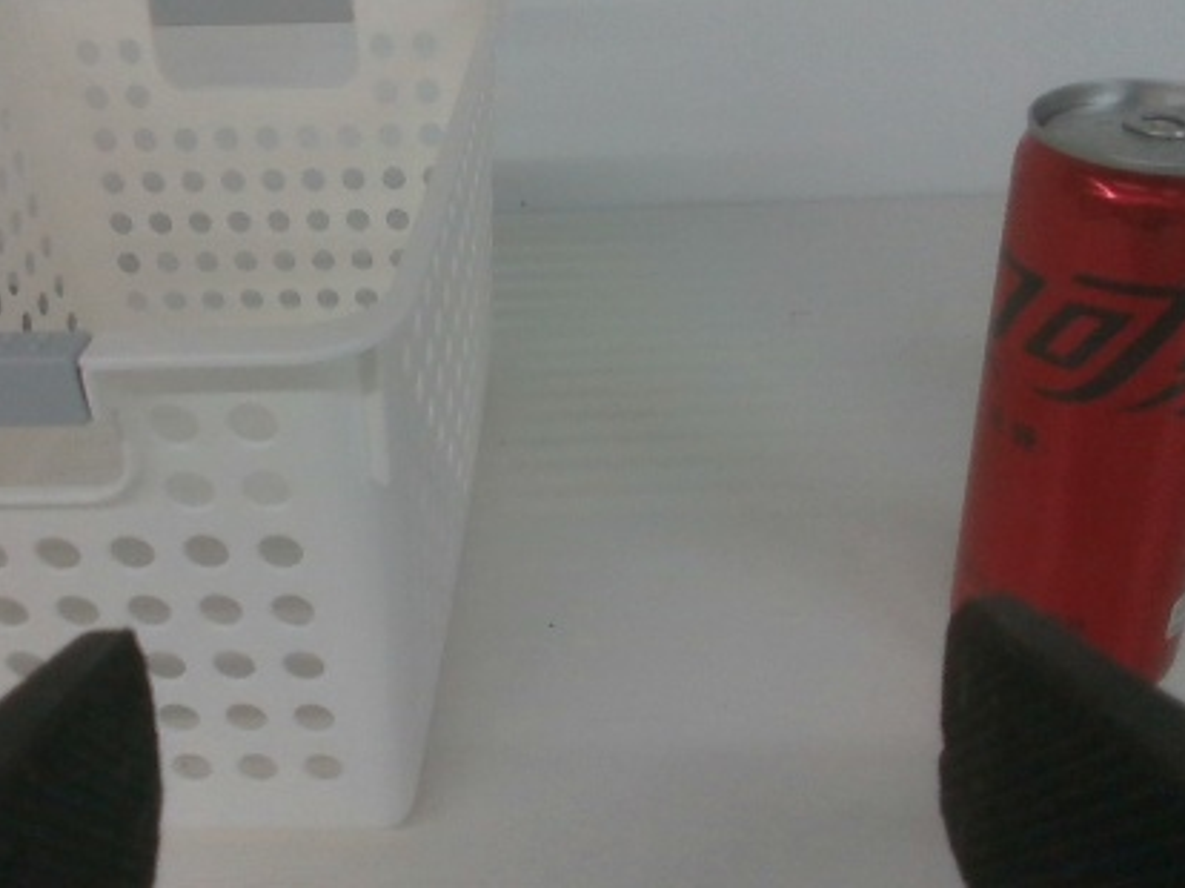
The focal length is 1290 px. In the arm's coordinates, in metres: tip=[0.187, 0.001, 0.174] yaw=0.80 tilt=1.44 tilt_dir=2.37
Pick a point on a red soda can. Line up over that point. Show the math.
Red soda can: at (1154, 176)
Spot straight below the gripper: below the picture
Error right in the picture ≈ 0.125 m
Error up in the picture ≈ 0.161 m
Picture right, in the arm's axes = (cos(yaw), sin(yaw)) = (cos(0.80), sin(0.80)) = (0.697, 0.717)
Picture up, in the arm's axes = (-sin(yaw), cos(yaw)) = (-0.717, 0.697)
Move = error right · picture right + error up · picture up = 0.125 · (0.697, 0.717) + 0.161 · (-0.717, 0.697) = (-0.028, 0.202) m
Target = tip + move = (0.187, 0.001) + (-0.028, 0.202) = (0.159, 0.203) m
Length of the move = √((-0.028)² + 0.202²) = 0.204 m
Lined up before moving (within 0.02 m)? 0.204 ≥ 0.02, so no
